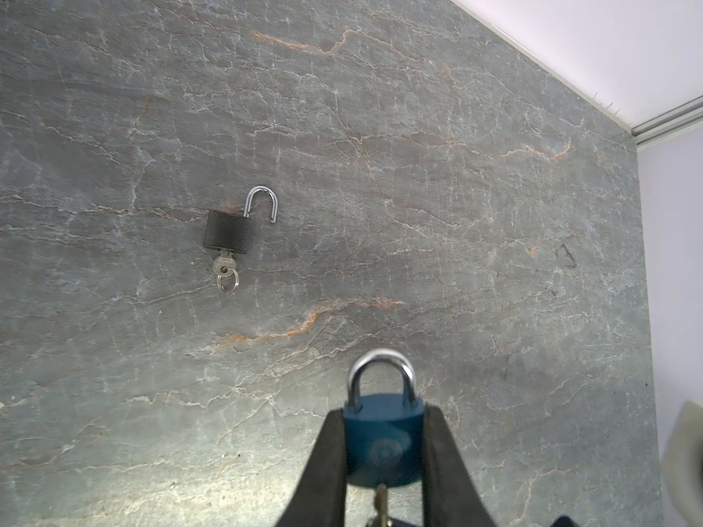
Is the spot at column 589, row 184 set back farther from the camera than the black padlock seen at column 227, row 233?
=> Yep
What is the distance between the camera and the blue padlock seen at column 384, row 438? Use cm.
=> 8.1 cm
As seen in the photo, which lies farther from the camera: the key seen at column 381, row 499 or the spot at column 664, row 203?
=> The spot at column 664, row 203
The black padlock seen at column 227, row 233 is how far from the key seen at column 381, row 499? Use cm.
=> 22.4 cm
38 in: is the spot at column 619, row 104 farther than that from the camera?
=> Nope
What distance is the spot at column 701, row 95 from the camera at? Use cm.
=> 48.8 cm
